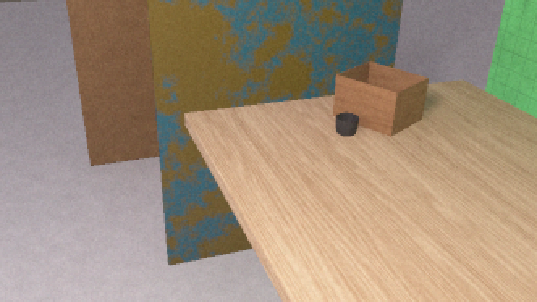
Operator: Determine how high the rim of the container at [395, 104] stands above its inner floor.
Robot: 89 mm
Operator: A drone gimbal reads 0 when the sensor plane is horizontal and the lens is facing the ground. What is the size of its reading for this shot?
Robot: 63°
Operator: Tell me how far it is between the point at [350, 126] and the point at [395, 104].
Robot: 94 mm
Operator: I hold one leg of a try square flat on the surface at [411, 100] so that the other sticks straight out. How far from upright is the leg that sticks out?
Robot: 90°
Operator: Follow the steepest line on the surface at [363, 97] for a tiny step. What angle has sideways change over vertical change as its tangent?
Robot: 0°
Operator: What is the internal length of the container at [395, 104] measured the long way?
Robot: 138 mm
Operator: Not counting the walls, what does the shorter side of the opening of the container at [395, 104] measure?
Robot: 118 mm
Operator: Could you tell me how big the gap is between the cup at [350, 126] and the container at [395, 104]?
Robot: 24 mm
